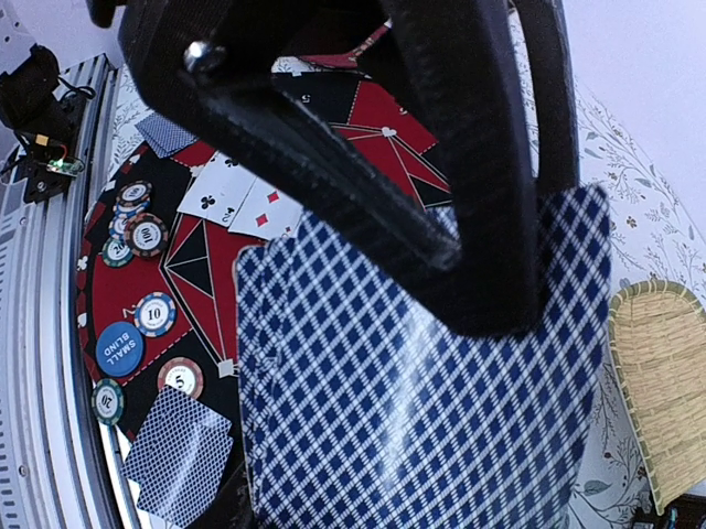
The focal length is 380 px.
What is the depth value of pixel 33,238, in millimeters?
310
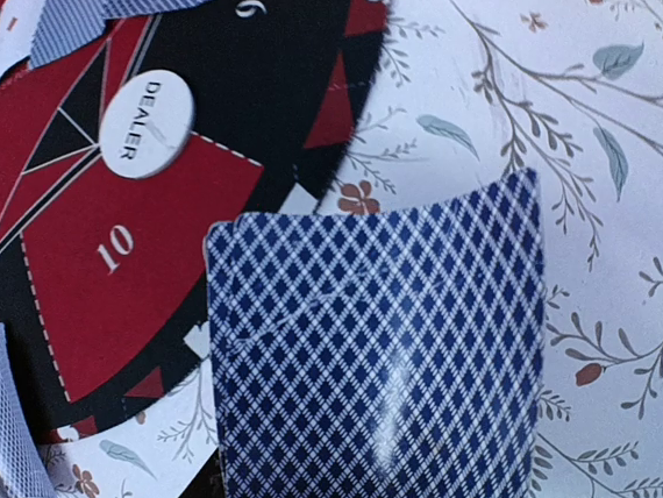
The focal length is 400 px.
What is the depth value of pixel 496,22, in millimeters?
127
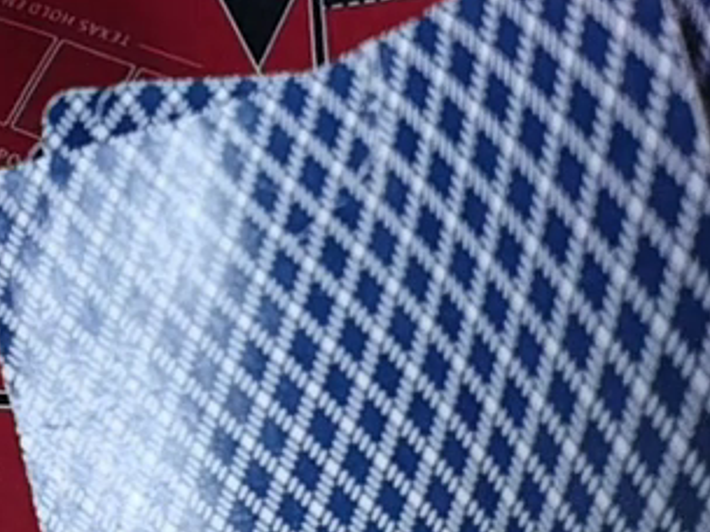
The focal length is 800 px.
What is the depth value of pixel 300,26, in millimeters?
326
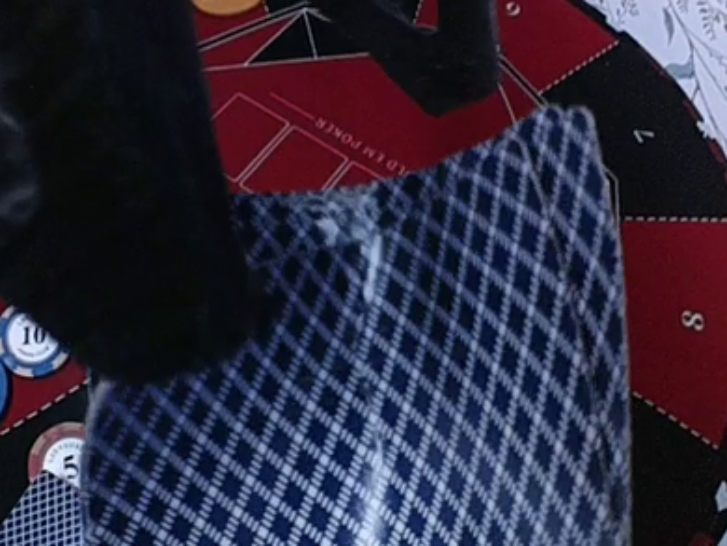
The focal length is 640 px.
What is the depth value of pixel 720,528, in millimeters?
261
